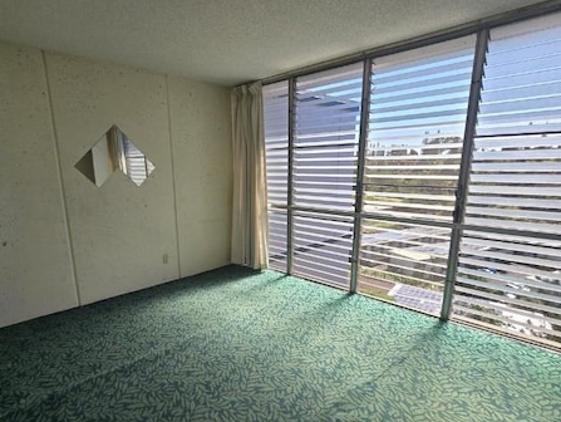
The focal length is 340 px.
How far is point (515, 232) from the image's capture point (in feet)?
8.66

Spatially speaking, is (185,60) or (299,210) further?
(299,210)

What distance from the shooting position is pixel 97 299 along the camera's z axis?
3.25 m

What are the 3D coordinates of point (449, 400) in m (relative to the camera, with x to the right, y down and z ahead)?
(1.00, 1.14, 2.03)

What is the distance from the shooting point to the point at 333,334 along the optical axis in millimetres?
2758

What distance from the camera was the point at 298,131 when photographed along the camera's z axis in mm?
3921

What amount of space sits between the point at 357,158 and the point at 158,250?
2.37 metres

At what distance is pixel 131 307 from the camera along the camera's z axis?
3.16m

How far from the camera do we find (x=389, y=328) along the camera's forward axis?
2.90 metres

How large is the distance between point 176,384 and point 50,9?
2.49 m

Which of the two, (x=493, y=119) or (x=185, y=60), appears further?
(x=185, y=60)

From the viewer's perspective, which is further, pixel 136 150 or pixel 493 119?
pixel 136 150

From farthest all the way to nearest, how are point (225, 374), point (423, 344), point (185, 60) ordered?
point (185, 60) > point (423, 344) > point (225, 374)

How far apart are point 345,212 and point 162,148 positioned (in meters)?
2.10

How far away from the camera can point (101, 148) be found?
10.5 feet

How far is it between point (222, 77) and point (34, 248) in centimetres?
259

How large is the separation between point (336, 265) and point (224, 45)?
7.88 feet

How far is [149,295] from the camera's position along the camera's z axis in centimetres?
347

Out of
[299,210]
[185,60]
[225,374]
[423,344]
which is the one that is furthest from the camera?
[299,210]

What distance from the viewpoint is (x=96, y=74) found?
3.12m

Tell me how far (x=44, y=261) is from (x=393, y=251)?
326 cm

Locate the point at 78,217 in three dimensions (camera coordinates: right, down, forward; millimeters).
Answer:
(-1942, 75, 3065)

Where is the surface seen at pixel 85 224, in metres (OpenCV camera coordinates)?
(-1.90, 0.14, 3.12)
